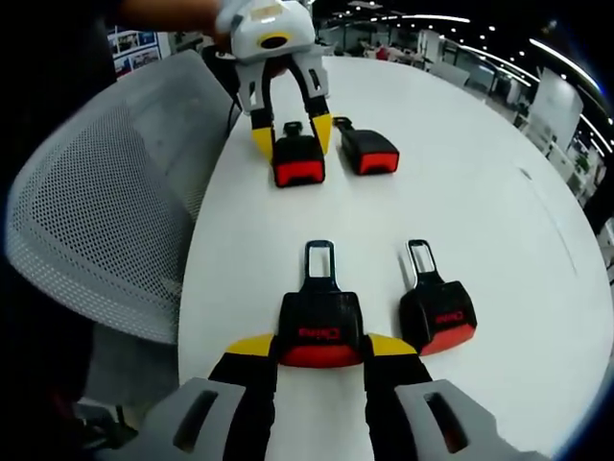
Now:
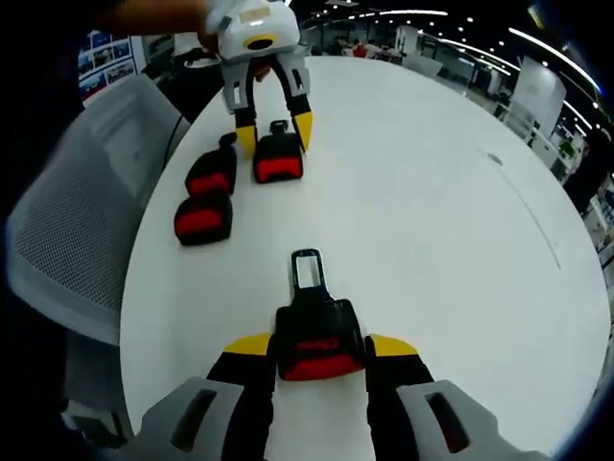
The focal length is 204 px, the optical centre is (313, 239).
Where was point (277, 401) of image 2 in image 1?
hidden
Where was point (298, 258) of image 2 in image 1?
moved
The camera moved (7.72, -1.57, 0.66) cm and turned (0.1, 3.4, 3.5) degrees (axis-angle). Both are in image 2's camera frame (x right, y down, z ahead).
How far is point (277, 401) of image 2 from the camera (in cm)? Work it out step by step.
In image 1: hidden, so can't triangulate
Depth by eye ≈ 10.7 cm
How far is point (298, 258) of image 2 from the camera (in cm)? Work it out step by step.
In image 1: it moved, so can't triangulate
Depth by eye ≈ 16.8 cm
